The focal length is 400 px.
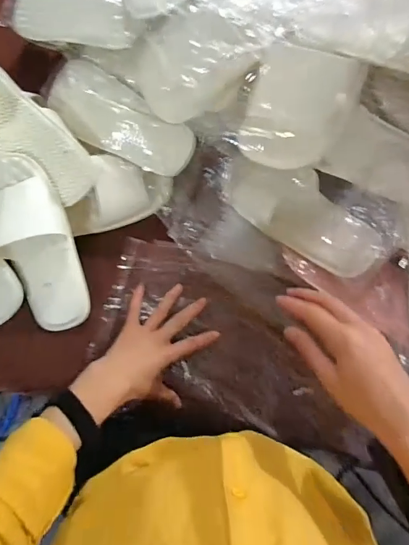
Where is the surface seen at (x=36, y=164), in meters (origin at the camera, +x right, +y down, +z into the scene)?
(-0.231, -0.151, 0.505)

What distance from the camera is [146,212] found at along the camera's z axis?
57.4cm

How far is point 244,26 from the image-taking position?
0.433 m

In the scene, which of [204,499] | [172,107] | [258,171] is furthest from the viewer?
[258,171]

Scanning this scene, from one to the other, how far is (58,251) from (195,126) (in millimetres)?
253

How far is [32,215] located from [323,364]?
38.0 centimetres

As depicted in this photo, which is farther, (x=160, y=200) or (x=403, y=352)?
(x=160, y=200)

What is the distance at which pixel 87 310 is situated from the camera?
557 millimetres

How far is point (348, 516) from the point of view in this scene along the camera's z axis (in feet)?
1.531

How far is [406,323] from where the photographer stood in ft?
1.677

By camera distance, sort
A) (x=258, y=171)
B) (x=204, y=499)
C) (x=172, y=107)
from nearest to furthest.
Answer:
1. (x=204, y=499)
2. (x=172, y=107)
3. (x=258, y=171)

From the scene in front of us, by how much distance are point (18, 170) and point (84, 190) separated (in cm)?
9.8

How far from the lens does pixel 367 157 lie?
552mm

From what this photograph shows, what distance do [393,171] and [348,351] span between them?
0.883ft

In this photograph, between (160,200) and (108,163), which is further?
(160,200)

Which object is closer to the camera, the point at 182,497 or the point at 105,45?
the point at 182,497

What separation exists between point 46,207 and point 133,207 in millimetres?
121

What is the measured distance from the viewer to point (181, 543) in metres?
0.311

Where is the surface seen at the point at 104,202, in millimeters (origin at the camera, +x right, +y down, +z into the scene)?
(-141, -101, 533)

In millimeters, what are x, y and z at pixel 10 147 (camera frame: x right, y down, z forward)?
(-269, -174, 500)

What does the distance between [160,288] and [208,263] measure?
0.078 m

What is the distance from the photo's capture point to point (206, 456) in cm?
42.6

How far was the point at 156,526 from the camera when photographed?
13.00 inches
